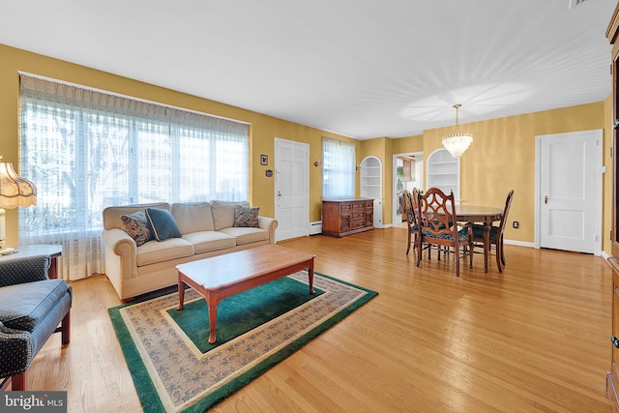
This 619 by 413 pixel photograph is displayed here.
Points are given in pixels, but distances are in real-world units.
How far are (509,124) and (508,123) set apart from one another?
0.03 meters

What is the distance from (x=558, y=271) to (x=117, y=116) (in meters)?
6.15

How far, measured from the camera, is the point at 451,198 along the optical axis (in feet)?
10.0

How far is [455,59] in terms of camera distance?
2811 mm

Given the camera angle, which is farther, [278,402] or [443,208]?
[443,208]

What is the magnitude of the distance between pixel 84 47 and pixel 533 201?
7.05 metres

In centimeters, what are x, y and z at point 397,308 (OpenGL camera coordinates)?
(83, -95, -236)

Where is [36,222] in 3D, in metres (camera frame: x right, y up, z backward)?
(-3.02, -0.18, -2.78)

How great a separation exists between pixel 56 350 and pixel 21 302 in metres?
0.69

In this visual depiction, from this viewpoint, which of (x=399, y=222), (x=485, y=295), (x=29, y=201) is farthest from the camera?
(x=399, y=222)

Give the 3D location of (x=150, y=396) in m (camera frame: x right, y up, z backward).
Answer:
(-0.85, -1.01, -1.35)

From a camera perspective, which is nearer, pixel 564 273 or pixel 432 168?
pixel 564 273

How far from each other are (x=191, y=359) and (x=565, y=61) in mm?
4651

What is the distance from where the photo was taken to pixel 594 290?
8.98 feet

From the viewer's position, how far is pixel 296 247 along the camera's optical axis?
4.80 meters

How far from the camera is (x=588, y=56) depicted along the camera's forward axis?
2.73 metres

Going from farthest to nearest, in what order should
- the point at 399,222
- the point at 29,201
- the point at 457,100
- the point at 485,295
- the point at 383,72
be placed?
the point at 399,222
the point at 457,100
the point at 383,72
the point at 485,295
the point at 29,201

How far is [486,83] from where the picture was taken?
342 centimetres

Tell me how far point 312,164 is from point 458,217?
3.46m

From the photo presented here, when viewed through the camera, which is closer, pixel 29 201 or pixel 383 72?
pixel 29 201

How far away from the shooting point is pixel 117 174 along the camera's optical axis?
3264 millimetres

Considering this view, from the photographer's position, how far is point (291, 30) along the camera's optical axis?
234 centimetres

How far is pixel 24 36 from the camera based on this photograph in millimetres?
2438
